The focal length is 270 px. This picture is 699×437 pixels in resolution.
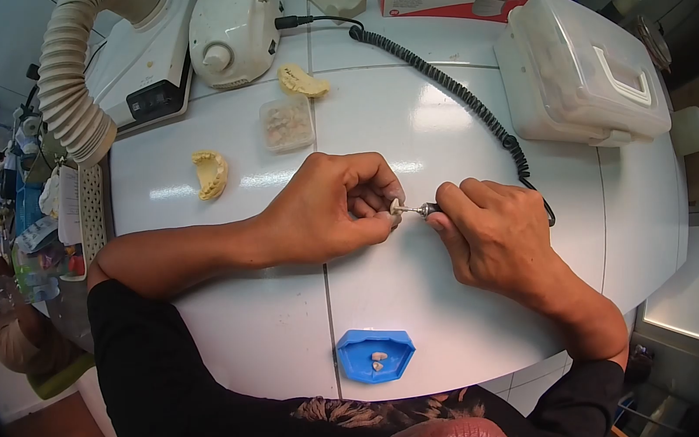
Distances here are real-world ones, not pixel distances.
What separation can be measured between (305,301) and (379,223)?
12.2 centimetres

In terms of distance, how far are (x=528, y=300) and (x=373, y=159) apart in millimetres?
196

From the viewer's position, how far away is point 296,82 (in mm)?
260

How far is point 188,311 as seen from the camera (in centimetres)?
29.3

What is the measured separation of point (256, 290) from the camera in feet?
0.93

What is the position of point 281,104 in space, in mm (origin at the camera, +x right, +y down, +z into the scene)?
(-77, -126, 274)

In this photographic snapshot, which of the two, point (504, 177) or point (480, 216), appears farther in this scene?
point (504, 177)

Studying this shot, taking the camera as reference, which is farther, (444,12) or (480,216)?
(444,12)

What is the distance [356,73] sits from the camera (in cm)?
27.3

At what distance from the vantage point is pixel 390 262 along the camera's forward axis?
272 mm

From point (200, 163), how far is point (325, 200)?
0.17 meters

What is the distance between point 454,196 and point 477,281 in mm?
78

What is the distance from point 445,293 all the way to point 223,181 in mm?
267

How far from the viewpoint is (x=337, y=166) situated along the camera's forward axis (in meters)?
0.20

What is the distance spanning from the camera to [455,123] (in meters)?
0.27

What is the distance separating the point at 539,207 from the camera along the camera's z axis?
20.1 centimetres

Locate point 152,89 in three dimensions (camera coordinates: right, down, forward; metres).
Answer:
(-0.230, -0.144, 0.222)

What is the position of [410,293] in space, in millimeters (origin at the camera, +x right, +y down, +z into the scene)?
(64, 80, 272)

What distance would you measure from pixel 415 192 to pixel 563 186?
0.20 meters

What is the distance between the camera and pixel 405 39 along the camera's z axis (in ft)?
0.89
